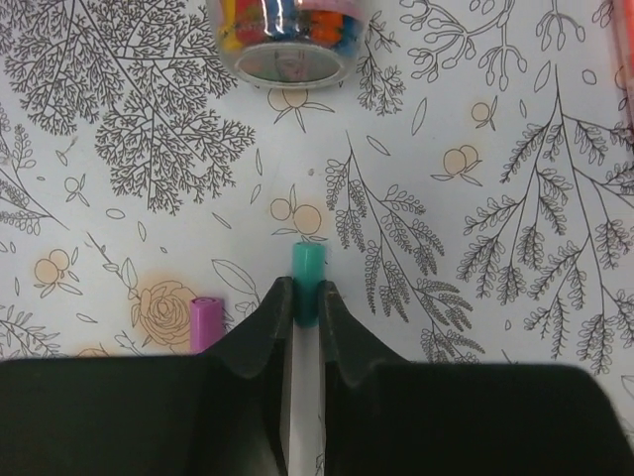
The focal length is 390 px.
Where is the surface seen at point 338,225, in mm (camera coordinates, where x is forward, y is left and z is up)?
(150, -11, 6)

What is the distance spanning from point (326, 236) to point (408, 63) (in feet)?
0.232

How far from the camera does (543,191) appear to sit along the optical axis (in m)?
0.148

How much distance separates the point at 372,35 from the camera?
141 mm

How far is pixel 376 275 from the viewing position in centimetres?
15.3

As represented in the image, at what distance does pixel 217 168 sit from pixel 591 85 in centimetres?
14.3

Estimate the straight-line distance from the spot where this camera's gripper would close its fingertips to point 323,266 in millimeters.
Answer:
11

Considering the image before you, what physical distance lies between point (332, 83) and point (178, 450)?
12.5cm

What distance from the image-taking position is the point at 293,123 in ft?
0.478

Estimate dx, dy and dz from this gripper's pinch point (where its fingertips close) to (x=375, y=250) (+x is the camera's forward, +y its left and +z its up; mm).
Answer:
(2, -27, 15)

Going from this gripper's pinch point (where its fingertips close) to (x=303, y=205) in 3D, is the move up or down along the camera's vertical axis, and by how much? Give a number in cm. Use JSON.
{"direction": "up", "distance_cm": 3.2}

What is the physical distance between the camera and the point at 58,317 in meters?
0.157

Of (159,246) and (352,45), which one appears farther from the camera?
(159,246)

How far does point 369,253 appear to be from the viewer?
0.152 m

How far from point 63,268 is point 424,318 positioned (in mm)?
145

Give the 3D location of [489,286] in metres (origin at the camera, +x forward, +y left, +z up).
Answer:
(0.153, -0.071, -0.018)

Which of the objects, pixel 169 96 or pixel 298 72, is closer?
pixel 298 72

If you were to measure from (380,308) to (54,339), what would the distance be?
0.134 metres

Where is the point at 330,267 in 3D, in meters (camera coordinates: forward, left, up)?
(0.153, -0.008, -0.010)

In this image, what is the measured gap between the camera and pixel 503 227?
15.0 centimetres

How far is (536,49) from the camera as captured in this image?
0.463 ft

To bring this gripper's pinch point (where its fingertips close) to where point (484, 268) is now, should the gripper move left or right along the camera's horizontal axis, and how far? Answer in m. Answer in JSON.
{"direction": "right", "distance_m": 0.070}

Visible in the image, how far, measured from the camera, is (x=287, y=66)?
11.9 cm

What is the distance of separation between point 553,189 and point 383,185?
0.065m
